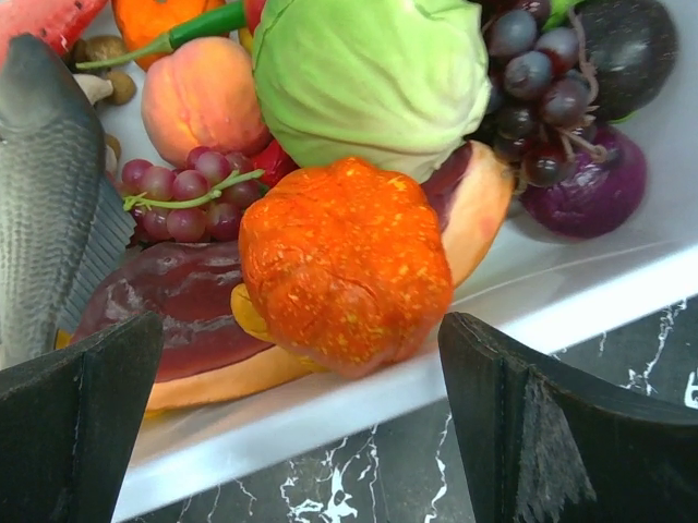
1. would 30 cm of forward travel leave the gripper short of the watermelon slice
(yes/no)
No.
2. Is it a move to the right to line the TCP up with the watermelon slice? (yes/no)
No.
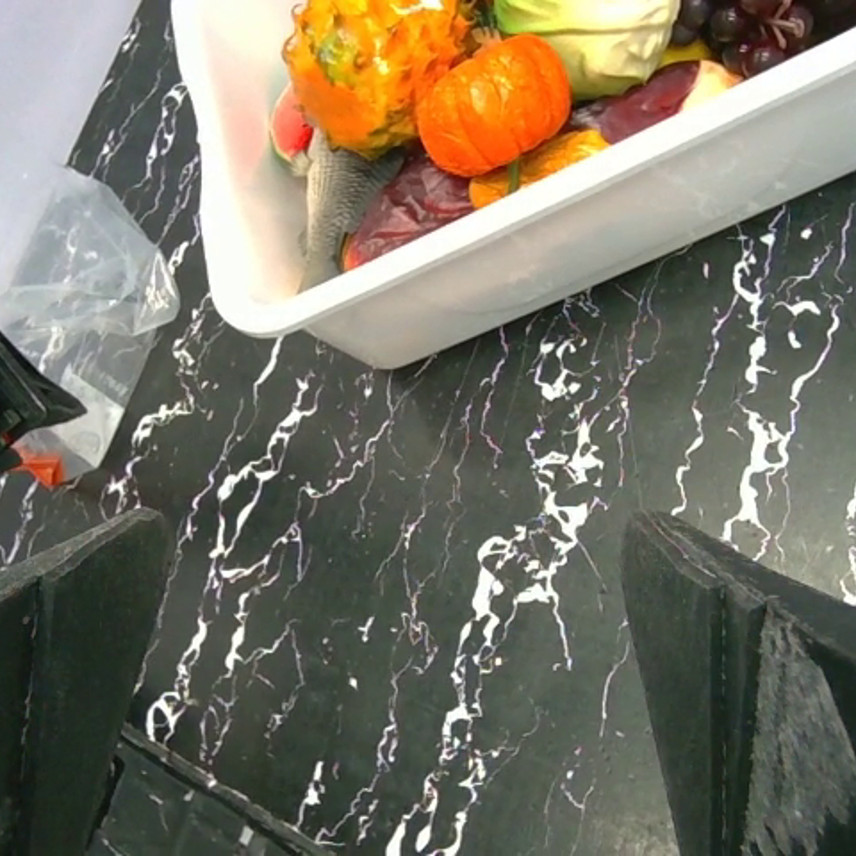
3. would 60 cm of forward travel leave the gripper short of the grey fish
(yes/no)
No.
4. Is it a move to the right to line the TCP up with the grey fish? (yes/no)
No.
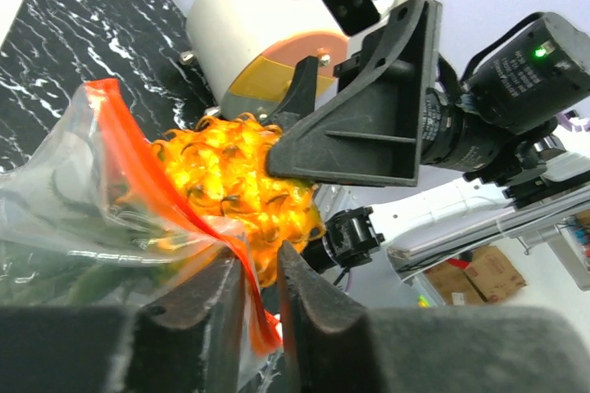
5. would 3.3 cm of forward travel leave the gripper short of the spiky orange pineapple
(yes/no)
Yes.
6. Is it a move to the right to line the TCP up with the bag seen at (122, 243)? (yes/no)
No.
